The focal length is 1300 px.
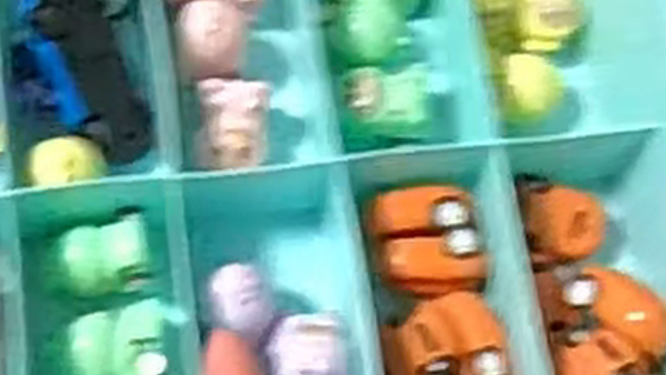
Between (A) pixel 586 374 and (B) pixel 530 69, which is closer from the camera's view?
(A) pixel 586 374

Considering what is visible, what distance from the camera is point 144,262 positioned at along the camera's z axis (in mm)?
455

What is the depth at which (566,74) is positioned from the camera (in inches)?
20.78

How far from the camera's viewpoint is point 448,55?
19.82 inches

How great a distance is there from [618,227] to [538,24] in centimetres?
8.4

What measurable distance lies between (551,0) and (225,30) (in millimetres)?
129

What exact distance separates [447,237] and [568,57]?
106 mm

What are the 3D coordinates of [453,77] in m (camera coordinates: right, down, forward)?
(0.046, -0.042, 0.500)

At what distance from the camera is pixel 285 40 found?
1.693 ft

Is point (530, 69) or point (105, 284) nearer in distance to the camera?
point (105, 284)

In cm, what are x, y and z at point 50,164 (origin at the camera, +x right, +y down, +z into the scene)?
(-9.9, -0.8, 45.0)

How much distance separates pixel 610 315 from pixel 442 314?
59 millimetres

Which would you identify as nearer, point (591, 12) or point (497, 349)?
point (497, 349)

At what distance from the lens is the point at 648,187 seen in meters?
0.488

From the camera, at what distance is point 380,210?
468 millimetres

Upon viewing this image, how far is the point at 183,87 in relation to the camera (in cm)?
47.8

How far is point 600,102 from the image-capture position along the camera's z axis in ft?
1.711

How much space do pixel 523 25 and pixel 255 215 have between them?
0.130m

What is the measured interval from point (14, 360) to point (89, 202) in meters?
0.066

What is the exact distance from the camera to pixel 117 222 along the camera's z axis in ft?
1.523

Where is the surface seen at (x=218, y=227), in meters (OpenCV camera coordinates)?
(-0.042, 0.015, 0.478)
